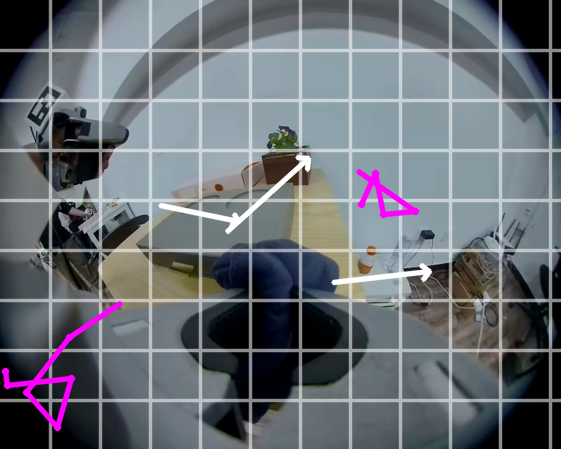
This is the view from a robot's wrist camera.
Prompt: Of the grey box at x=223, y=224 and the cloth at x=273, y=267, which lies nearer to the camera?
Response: The cloth

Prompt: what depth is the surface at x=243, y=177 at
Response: 35.9 cm

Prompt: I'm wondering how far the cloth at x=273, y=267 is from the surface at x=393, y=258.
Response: 71.5 cm

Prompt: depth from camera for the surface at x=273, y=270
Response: 9.7 cm

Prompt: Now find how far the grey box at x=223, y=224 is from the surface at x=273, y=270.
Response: 10.0 cm

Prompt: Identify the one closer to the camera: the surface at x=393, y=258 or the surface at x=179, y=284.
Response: The surface at x=179, y=284

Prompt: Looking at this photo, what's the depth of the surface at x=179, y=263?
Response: 14.2 cm

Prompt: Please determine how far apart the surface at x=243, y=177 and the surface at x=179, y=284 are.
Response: 30.2 cm

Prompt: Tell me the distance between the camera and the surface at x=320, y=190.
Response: 32.3 cm

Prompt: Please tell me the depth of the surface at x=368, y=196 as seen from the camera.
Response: 52.9 cm

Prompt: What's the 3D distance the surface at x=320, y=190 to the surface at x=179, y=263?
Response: 32.4 cm

